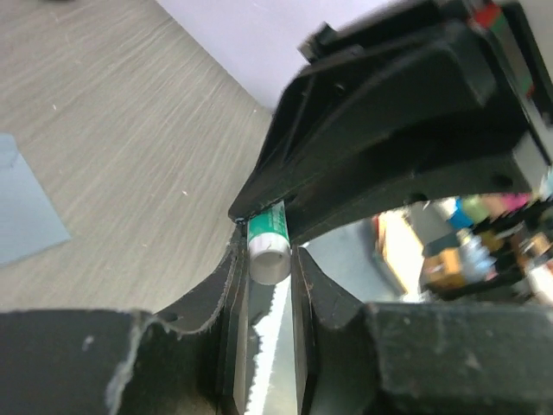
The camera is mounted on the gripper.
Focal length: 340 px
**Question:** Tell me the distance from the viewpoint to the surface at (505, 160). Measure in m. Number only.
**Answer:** 0.109

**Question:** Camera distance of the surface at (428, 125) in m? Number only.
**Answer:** 0.134

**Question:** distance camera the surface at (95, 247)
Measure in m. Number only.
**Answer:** 0.379

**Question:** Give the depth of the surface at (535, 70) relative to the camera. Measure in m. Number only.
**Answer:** 0.106

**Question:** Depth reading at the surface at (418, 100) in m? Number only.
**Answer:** 0.106

